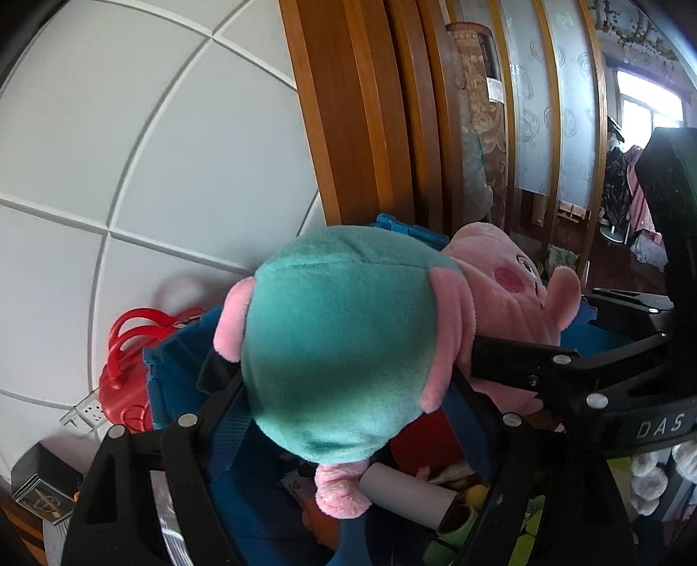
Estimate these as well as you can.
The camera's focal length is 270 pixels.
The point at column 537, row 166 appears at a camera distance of ninety-five centimetres.
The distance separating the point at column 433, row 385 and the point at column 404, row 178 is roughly fifty-nine centimetres.
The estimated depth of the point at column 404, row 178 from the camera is sixty centimetres.
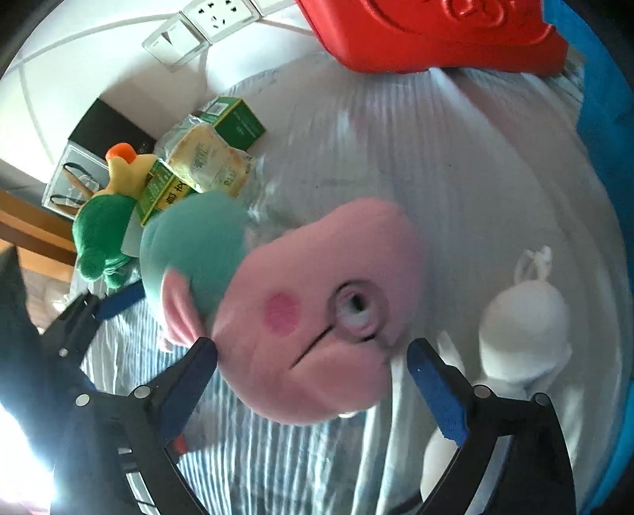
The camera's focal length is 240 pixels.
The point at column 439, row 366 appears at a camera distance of eight centimetres.
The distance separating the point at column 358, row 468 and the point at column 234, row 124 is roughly thirty-one centimetres.
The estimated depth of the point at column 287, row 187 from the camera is twenty-one centimetres.
